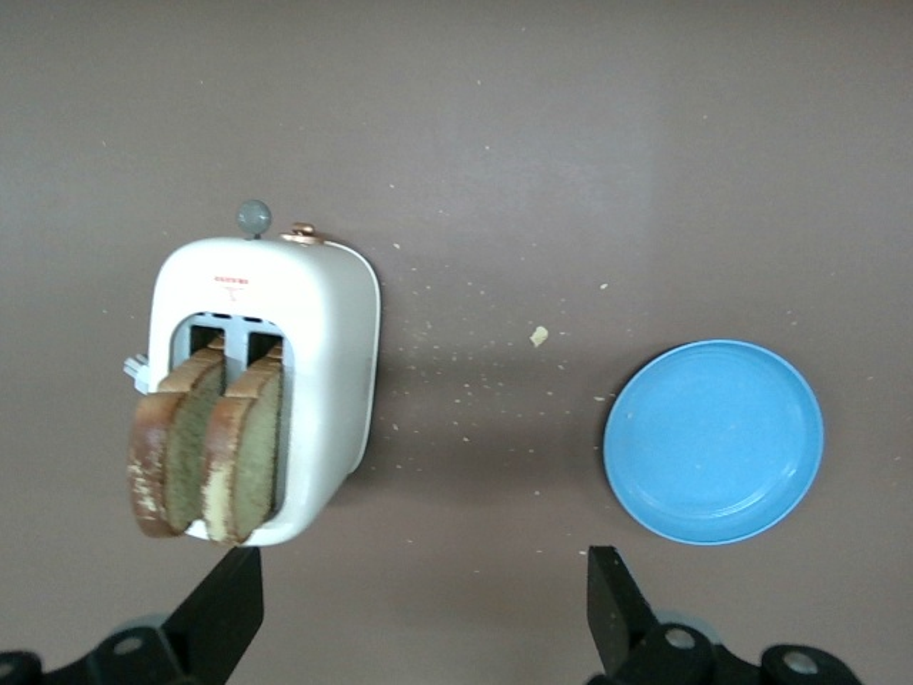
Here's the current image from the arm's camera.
- Hey, how wide's the blue plate?
(A) 12.3 cm
(B) 31.8 cm
(C) 19.8 cm
(D) 7.6 cm
- C
- At what distance from the camera does the blue plate appear?
(A) 23.9 cm
(B) 52.3 cm
- B
